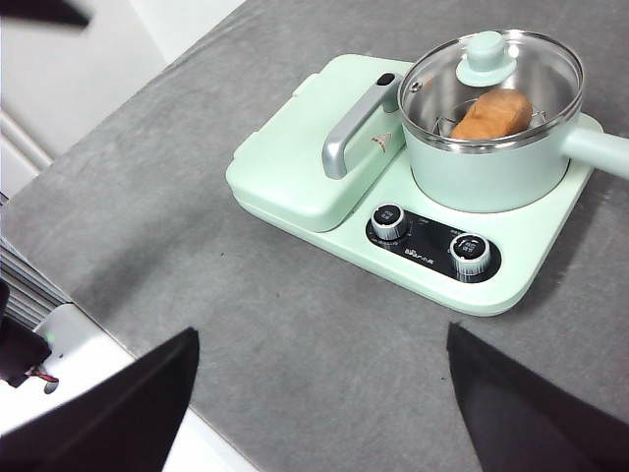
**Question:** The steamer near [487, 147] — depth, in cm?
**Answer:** roughly 36.3 centimetres

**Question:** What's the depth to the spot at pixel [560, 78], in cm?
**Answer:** roughly 39.7 centimetres

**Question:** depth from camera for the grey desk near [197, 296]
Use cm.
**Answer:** roughly 54.0 centimetres

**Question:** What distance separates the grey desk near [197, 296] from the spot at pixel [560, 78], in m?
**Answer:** roughly 0.447 metres

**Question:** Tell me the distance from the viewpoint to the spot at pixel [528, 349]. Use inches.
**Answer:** roughly 15.6 inches

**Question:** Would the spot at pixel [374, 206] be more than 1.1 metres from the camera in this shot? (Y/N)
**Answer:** N

